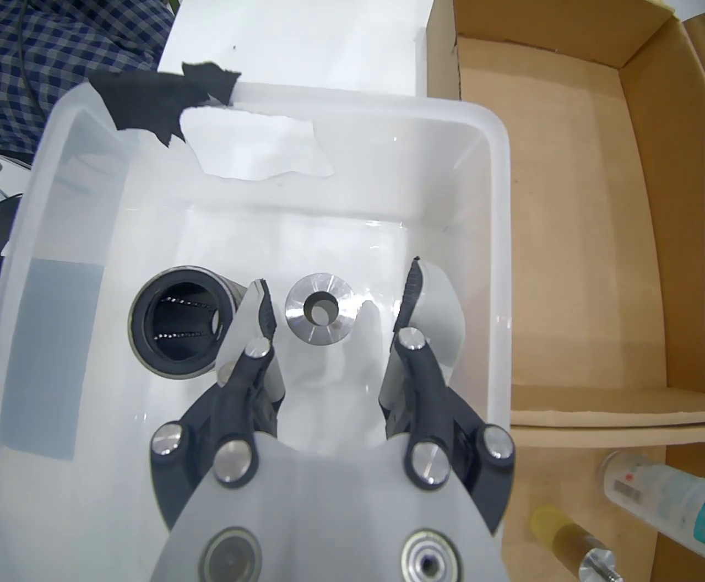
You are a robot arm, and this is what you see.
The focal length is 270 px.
Question: Estimate how far from the lens the spot at (x=398, y=226) is. (Unit: metres) Tell me briefly.
Answer: Around 0.198 m.

Question: Where along the depth axis is the spot at (x=288, y=409), counting from the camera? (Unit: metres) Tell me briefly.
Answer: Around 0.178 m.

Question: How far does the camera sit from the spot at (x=582, y=348)? (Unit: metres) Tell me briefly.
Answer: About 0.184 m from the camera.

